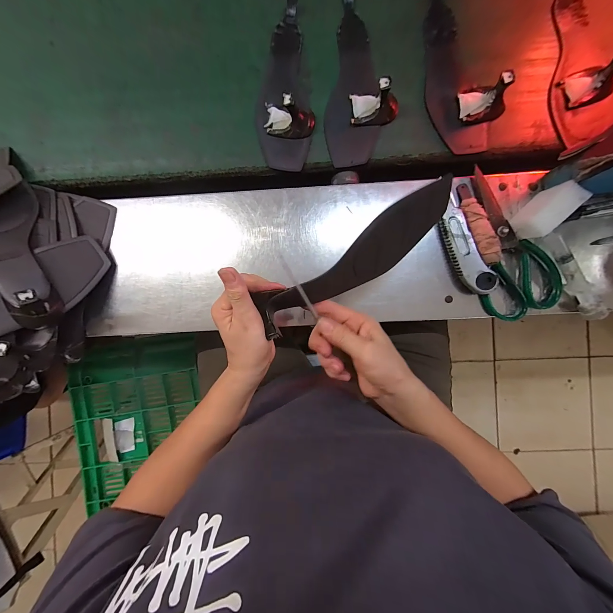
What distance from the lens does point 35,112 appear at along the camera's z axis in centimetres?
41.4

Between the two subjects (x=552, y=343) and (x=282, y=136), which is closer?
(x=282, y=136)

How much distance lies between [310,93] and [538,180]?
35.0 cm

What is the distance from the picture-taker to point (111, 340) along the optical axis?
0.642 m

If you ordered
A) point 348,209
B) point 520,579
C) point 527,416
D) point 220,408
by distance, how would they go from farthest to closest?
point 527,416
point 348,209
point 220,408
point 520,579

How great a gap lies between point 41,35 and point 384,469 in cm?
74.8

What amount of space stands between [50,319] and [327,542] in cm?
40.2

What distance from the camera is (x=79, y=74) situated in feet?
1.339

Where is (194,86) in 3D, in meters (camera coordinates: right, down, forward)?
(-0.173, -0.339, 0.409)

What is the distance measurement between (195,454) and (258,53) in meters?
0.549

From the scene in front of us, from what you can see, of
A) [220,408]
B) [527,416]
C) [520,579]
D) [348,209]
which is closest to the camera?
[520,579]

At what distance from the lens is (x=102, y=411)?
0.620 metres

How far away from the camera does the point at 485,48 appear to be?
38.6 cm

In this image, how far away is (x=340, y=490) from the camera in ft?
0.628

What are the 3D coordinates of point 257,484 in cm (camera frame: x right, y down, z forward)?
(-3.6, 13.3, 19.7)

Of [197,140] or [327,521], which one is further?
[197,140]

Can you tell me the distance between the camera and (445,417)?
0.293 m

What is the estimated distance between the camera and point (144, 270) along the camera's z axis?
385 mm

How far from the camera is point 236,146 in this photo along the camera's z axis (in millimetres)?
400

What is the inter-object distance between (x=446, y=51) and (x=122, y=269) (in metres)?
0.574

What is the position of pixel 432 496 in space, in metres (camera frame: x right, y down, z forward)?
(0.090, 0.136, 0.189)

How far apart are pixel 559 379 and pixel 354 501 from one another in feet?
4.883

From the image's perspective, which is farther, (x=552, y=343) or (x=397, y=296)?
(x=552, y=343)
